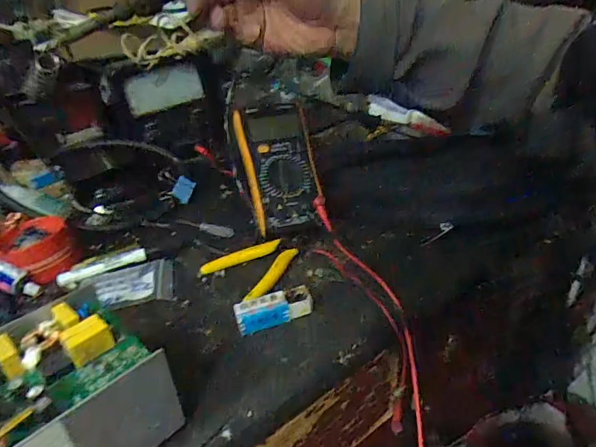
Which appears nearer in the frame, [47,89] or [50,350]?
[50,350]

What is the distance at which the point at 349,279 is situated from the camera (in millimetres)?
411

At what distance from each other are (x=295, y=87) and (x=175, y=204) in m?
0.273

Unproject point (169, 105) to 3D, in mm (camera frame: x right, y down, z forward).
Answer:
(-224, -204, 699)

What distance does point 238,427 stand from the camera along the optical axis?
0.307m

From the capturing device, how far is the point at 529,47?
345 mm

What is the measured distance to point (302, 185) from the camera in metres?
0.486

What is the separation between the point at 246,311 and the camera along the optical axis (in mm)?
363

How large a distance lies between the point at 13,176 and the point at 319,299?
52.0 cm

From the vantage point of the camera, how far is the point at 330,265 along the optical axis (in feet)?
1.425

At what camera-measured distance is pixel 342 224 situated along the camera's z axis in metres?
0.454

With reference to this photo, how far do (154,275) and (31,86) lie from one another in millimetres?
471

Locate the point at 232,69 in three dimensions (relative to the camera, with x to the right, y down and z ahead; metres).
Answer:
(-0.110, -0.253, 0.669)

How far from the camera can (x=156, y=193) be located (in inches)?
23.70

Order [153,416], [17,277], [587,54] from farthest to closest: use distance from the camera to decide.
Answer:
1. [17,277]
2. [587,54]
3. [153,416]

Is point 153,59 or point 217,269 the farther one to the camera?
point 153,59

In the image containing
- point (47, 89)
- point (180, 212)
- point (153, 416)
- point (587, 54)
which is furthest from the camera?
point (47, 89)

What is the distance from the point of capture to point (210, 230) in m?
0.516

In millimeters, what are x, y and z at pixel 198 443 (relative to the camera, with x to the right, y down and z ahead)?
(-71, 154, 290)

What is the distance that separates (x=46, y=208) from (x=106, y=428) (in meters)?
0.427

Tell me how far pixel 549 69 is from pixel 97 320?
1.322ft

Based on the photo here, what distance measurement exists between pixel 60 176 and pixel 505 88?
23.31 inches

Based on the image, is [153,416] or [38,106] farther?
[38,106]
